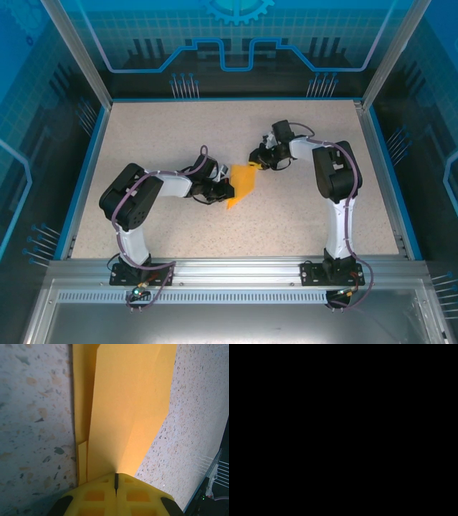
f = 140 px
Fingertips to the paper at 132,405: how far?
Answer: 2.0 inches in a straight line.
